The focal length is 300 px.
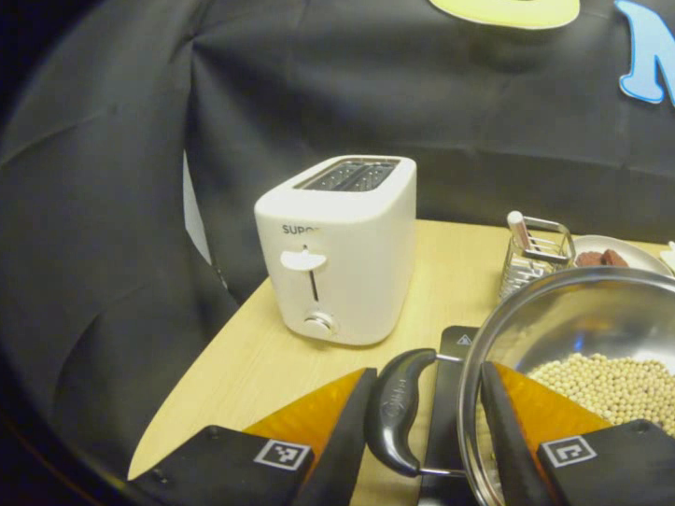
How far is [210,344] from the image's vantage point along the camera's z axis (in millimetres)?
380

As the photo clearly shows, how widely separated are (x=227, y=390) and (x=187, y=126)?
0.629 m

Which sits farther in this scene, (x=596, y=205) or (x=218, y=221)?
(x=218, y=221)

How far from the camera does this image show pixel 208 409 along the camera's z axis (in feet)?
0.949

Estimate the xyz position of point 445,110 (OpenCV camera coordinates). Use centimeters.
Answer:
(18.1, -29.8, 46.0)

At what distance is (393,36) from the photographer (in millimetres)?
411

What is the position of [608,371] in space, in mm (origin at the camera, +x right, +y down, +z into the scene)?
(209, 119, 150)

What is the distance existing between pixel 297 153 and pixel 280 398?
0.518 meters

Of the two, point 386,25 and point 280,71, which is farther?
point 280,71

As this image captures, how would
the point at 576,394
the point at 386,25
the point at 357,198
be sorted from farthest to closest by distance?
1. the point at 386,25
2. the point at 357,198
3. the point at 576,394

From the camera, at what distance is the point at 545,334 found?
18.2 centimetres

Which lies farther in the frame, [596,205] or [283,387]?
[596,205]

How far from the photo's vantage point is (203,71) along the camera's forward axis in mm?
533

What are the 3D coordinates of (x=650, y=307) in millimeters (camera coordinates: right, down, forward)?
(264, 62, 146)

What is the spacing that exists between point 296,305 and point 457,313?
208mm

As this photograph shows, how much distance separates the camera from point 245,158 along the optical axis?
0.645m

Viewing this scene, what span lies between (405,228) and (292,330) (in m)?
0.207

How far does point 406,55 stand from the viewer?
1.394ft

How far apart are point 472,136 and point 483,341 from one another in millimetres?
475

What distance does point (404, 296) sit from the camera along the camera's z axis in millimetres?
397

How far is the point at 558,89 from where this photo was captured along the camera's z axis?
35.2 cm

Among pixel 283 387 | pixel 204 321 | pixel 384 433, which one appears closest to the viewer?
pixel 384 433

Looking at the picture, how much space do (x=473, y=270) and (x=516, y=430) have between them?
40.2cm
